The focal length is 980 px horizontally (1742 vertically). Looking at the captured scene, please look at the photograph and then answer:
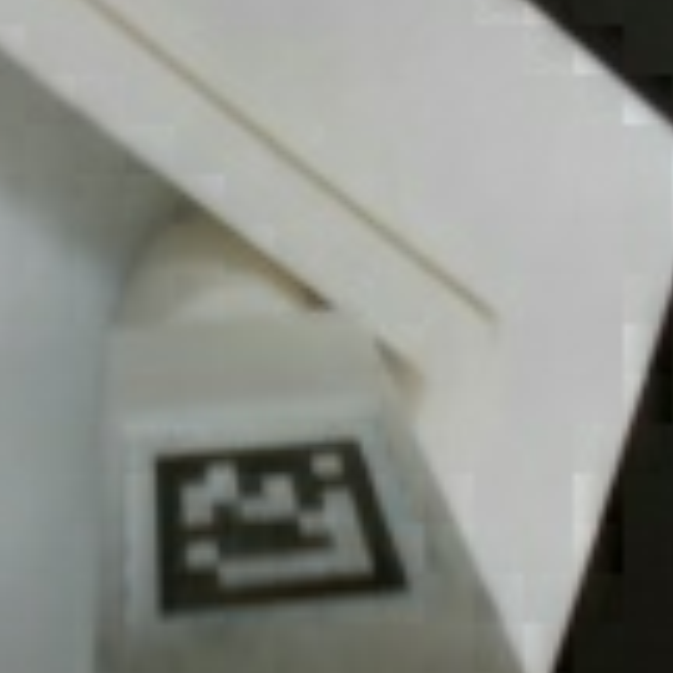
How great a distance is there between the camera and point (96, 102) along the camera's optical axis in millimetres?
113

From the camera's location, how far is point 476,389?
0.129 meters

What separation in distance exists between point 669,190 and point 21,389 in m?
0.091

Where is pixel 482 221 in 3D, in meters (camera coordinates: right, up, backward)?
(0.018, 0.008, -0.126)

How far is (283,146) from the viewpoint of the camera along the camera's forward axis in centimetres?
11.9

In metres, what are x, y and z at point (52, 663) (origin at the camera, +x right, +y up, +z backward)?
(-0.045, -0.029, -0.151)

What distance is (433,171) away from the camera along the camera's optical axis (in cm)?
12.3

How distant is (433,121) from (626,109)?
0.025 meters

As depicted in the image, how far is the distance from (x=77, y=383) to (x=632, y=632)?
0.318 ft

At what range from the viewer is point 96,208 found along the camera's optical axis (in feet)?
0.465

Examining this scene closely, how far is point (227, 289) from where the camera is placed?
12.0 centimetres

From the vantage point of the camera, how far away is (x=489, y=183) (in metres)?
0.125

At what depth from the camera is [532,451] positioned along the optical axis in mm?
132

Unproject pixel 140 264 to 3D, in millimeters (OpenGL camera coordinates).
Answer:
(-28, 6, -138)

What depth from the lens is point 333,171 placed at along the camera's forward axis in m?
0.120

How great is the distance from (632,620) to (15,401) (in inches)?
4.14

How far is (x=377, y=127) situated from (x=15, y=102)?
5.3 centimetres
